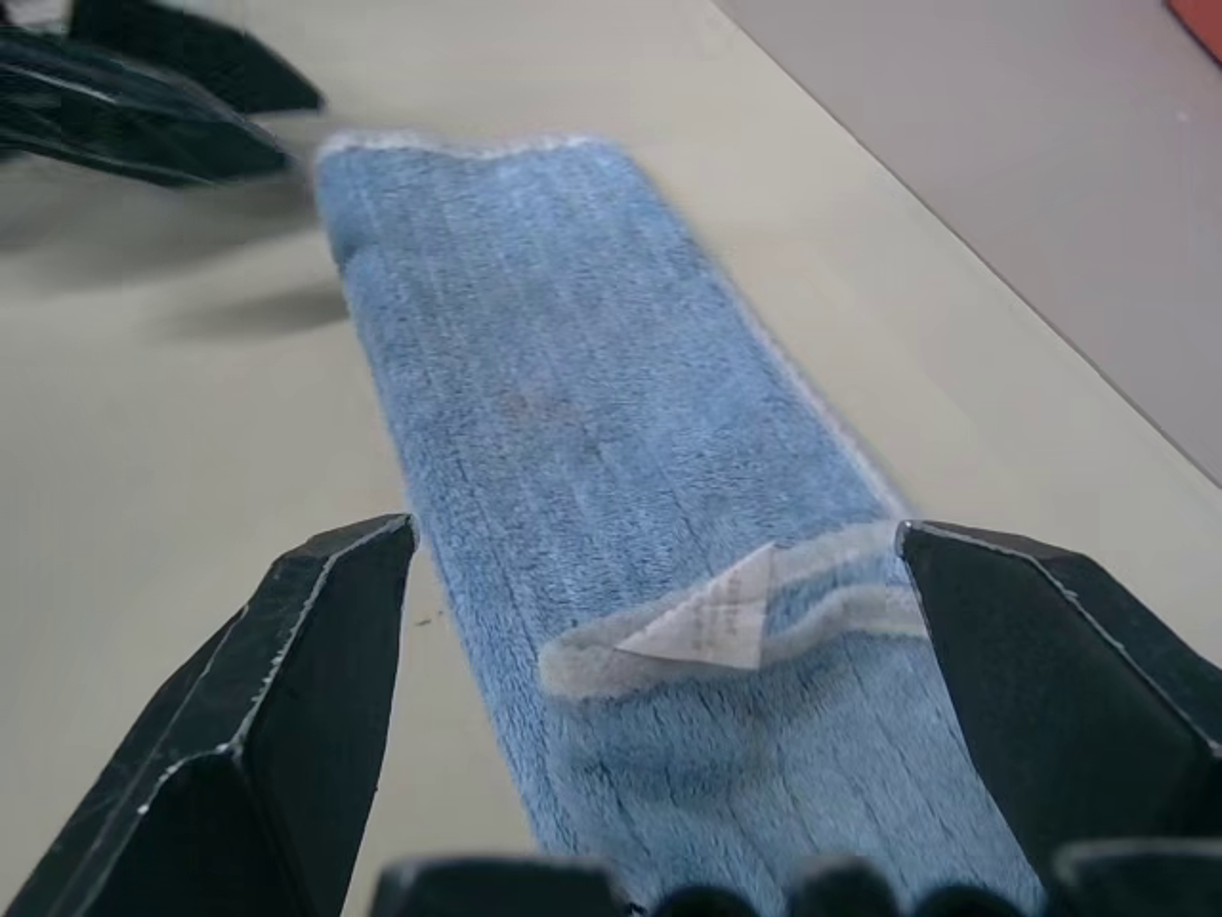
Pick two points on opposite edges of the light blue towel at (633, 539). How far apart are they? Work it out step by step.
Actual size ≈ 12.2 cm
Opposite edges: (449, 604), (867, 457)
Size in pixels = √((867 - 449)² + (604 - 457)²) = 443 px
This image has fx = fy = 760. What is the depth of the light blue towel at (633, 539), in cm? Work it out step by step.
Depth = focal length × actual size / size in pixels = 760 × 12.2 / 443 = 20.9 cm
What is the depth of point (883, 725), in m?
0.169
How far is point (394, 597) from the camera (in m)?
0.095
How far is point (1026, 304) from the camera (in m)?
0.264
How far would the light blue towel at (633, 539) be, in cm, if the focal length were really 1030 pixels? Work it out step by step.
Depth = focal length × actual size / size in pixels = 1030 × 12.2 / 443 = 28.4 cm
